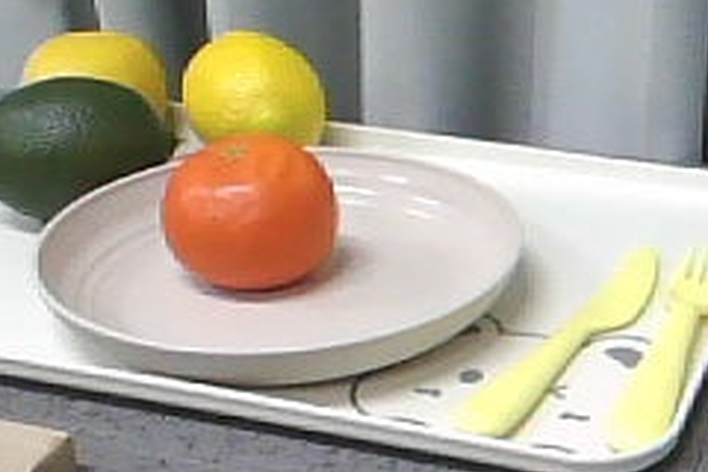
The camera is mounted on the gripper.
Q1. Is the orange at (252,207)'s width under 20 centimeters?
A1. yes

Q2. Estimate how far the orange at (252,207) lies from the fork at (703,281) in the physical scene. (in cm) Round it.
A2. 19 centimeters

